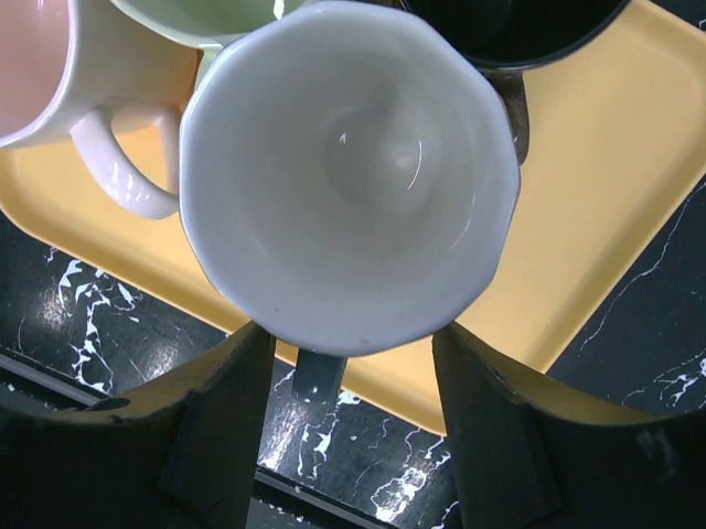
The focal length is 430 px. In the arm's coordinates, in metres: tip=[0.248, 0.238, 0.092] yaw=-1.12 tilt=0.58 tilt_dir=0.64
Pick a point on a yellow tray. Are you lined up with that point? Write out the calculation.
Yellow tray: pixel (618, 176)
Spot straight below the gripper: (352, 325)
Error right in the picture ≈ 0.113 m
Error up in the picture ≈ 0.044 m
Picture right, in the arm's axes = (cos(yaw), sin(yaw)) = (cos(-1.12), sin(-1.12)) = (0.436, -0.900)
Picture up, in the arm's axes = (-sin(yaw), cos(yaw)) = (0.900, 0.436)
Move = error right × picture right + error up × picture up = 0.113 × (0.436, -0.900) + 0.044 × (0.900, 0.436) = (0.089, -0.083) m
New position = tip + move = (0.248, 0.238) + (0.089, -0.083) = (0.337, 0.155) m
Distance to move = √(0.089² + (-0.083)²) = 0.122 m
Lined up (within 0.02 m)? 0.122 ≥ 0.02, so no
